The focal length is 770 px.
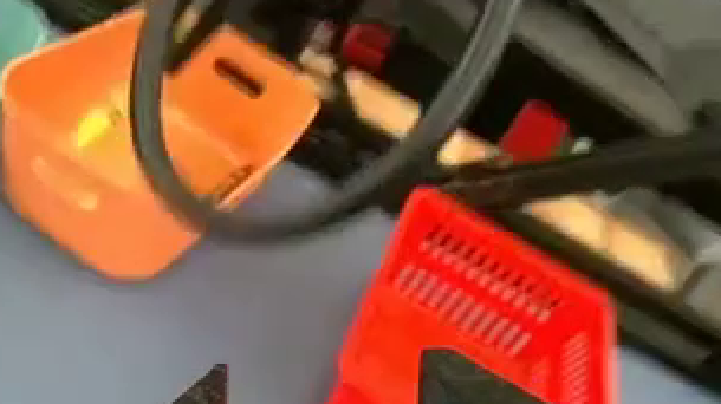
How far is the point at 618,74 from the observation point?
2.433 ft

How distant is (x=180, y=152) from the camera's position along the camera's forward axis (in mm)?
410

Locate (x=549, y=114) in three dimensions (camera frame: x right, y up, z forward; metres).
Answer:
(0.166, 0.077, 0.732)

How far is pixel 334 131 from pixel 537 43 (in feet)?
1.012

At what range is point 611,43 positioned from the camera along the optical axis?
798 millimetres

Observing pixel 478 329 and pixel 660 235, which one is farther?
pixel 660 235

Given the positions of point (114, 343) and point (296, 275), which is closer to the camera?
point (114, 343)

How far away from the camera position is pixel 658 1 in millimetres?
872

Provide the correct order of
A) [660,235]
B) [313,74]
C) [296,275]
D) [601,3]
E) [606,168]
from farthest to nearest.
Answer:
[601,3] → [660,235] → [313,74] → [606,168] → [296,275]

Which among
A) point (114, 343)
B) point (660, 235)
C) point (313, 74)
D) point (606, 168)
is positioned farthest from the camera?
point (660, 235)

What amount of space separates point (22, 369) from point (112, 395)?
3.5 centimetres

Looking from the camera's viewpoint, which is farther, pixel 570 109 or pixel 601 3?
pixel 601 3

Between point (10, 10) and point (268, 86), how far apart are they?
0.137m

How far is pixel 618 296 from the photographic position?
0.513 m

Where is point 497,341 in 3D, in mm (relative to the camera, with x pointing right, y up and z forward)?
(71, -75, 419)

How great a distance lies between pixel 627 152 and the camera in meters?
0.438

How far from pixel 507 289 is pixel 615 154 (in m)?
0.098

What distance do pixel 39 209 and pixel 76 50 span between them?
79 millimetres

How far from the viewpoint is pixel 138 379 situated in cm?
28.9

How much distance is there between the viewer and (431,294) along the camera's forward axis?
41.3 cm

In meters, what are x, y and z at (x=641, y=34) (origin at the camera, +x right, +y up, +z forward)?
(0.261, 0.157, 0.787)

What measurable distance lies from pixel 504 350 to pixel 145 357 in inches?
8.00

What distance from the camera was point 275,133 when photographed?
0.416 meters
